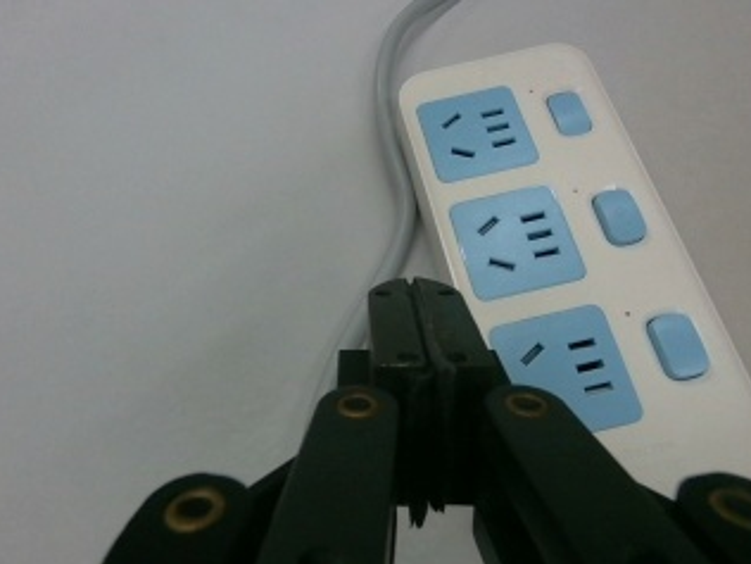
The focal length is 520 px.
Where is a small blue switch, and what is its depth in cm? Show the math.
Position in the image: (673, 336)
Edges: (665, 315), (691, 376)
Span in the image = √((691 - 665)² + (376 - 315)²) = 66 px
Physical span ≈ 1.8 cm
Depth = focal length × physical span / span in the image = 520 × 1.8 / 66 = 14.2 cm
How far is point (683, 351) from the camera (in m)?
0.14
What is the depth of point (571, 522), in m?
0.05
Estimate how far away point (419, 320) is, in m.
0.10
